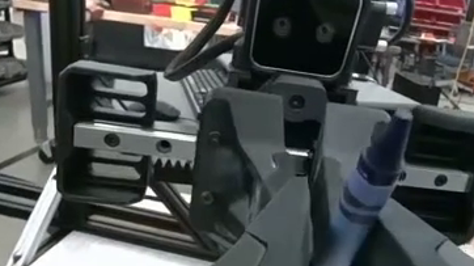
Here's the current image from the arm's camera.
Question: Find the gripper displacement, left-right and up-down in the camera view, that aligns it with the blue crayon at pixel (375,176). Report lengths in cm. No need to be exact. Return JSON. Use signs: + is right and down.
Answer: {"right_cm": 1, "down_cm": -2}

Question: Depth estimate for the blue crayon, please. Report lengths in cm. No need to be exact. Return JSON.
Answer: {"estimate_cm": 8}

